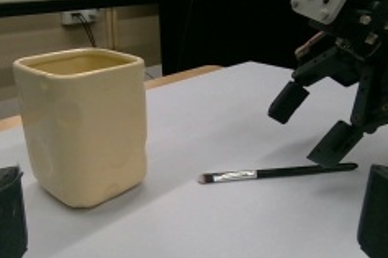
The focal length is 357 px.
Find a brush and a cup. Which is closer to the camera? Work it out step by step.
Brush: at (279, 173), depth ≈ 33.1 cm
Cup: at (82, 126), depth ≈ 25.0 cm
Comparison: 25.0 < 33.1
Answer: cup
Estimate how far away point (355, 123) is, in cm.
27.1
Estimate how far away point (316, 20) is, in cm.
27.3
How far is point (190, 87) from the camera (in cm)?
59.1
